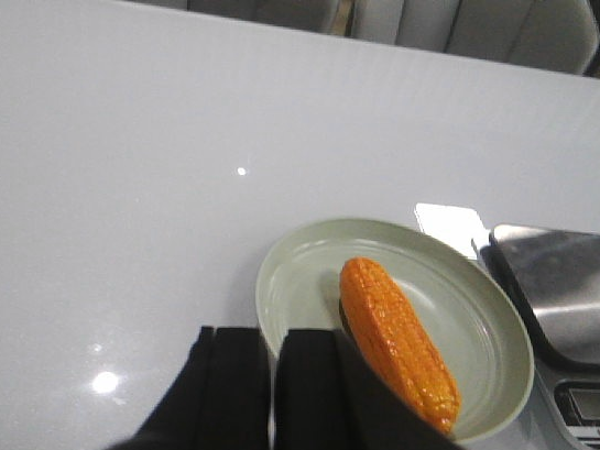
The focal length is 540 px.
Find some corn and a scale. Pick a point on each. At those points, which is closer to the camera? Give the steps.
Corn: at (392, 340), depth ≈ 34.5 cm
Scale: at (564, 277), depth ≈ 42.9 cm
Depths: 34.5 < 42.9
Closer: corn
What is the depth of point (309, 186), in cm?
51.7
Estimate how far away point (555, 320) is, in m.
0.391
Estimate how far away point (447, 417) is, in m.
0.314
